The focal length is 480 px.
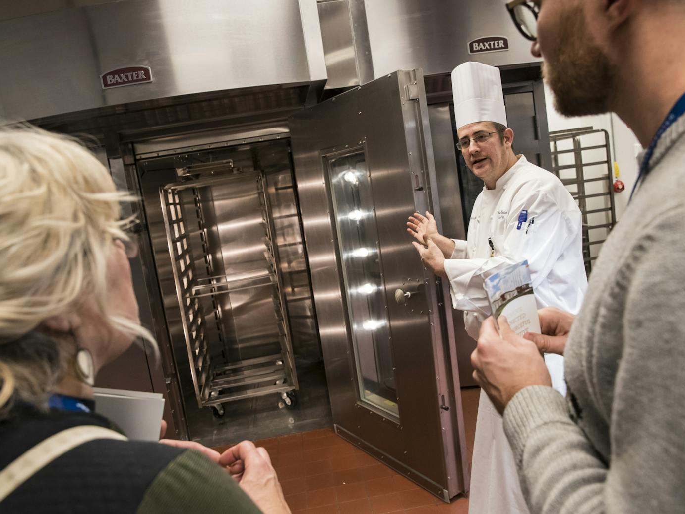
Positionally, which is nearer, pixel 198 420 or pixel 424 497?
pixel 424 497

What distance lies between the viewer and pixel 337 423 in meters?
3.46

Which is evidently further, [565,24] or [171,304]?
[171,304]

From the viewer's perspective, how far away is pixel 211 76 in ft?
8.48

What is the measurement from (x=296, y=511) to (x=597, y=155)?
4.67 meters

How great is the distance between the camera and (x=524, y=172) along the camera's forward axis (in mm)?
2125

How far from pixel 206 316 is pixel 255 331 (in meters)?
0.50

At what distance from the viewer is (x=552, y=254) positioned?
78.7 inches

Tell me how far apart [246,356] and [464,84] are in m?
3.41

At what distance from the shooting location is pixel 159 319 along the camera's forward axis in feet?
11.0

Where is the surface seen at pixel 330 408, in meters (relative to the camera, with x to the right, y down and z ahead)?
(-0.10, 1.23, 3.91)

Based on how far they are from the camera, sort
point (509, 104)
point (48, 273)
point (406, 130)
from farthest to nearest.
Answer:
point (509, 104) → point (406, 130) → point (48, 273)

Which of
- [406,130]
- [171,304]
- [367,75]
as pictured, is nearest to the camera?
[406,130]

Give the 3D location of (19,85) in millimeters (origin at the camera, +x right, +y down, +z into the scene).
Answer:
(-1755, -933, 2610)

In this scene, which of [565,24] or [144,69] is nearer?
[565,24]

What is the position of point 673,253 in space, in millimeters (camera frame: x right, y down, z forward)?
(341, -4, 492)

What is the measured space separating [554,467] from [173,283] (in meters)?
4.12

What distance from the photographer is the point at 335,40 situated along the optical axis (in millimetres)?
2963

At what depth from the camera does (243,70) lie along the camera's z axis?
2.60 metres

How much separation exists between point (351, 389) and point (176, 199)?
223cm

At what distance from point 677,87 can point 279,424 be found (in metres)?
3.62

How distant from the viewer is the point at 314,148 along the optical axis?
3056 mm

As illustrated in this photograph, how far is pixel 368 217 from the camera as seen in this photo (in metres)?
2.80
